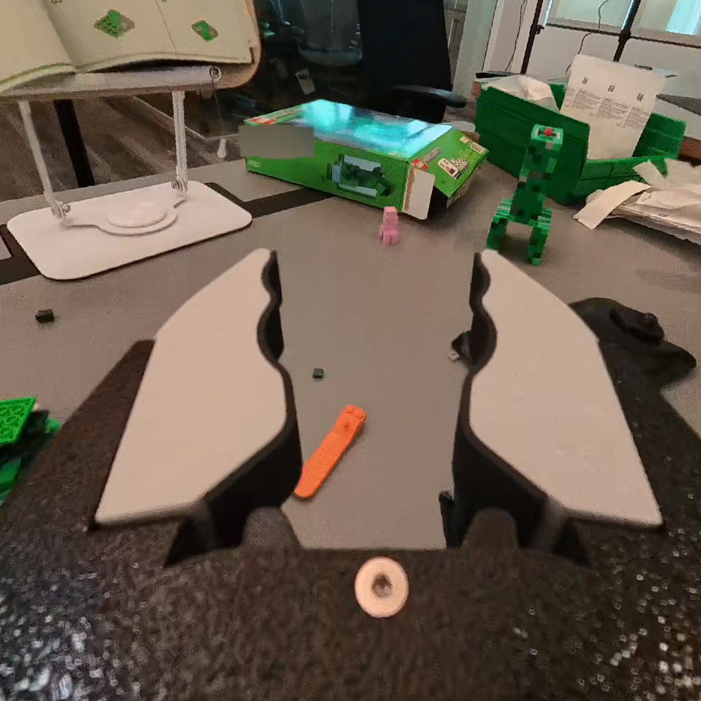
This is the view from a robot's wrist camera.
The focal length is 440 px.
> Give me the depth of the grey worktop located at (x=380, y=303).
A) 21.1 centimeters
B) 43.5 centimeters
B
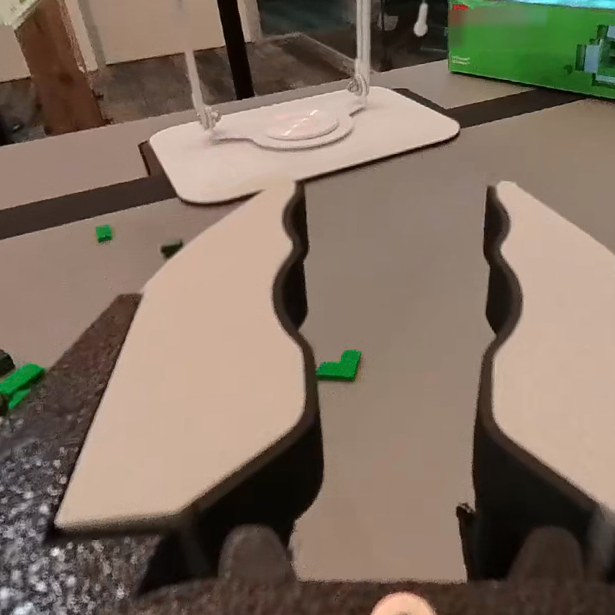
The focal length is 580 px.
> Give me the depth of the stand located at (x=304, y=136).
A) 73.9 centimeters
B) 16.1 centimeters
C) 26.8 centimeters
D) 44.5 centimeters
D
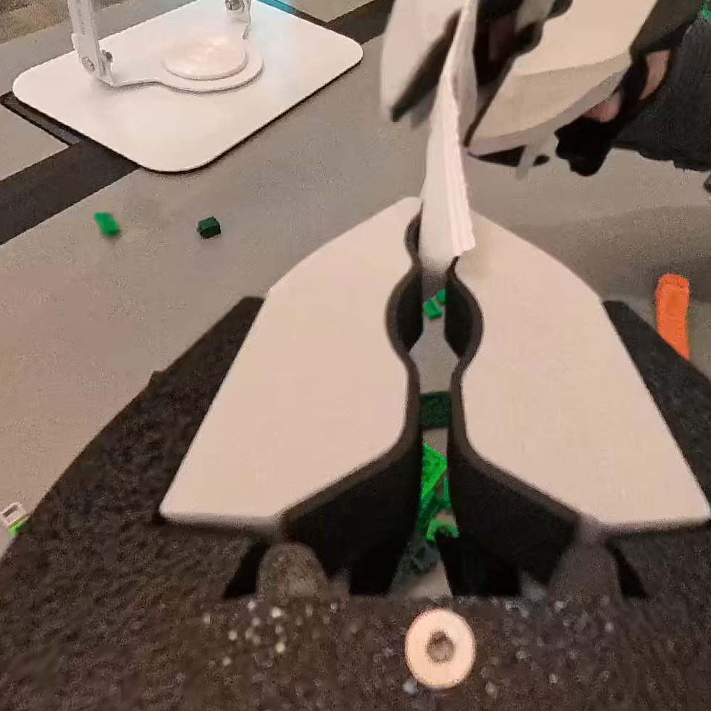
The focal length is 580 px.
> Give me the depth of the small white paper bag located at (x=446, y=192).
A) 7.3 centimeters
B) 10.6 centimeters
B
